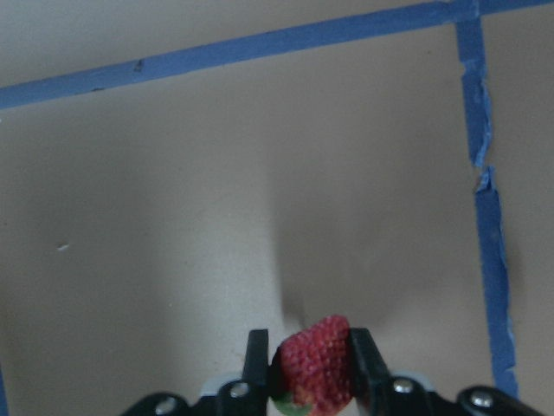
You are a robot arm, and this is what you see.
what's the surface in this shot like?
it's a plain, flat greyish surface with blue tape marking off an area.
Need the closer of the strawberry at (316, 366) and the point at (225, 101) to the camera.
strawberry at (316, 366)
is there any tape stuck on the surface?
yes, there are strips of tape on it.
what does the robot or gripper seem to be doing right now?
it seems to be gripping a strawberry, maybe to pick it up or put it down.
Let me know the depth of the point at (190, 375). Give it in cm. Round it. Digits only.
18
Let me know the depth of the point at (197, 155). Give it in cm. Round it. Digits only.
18
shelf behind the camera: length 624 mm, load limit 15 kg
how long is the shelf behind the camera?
the shelf is 624 mm long.
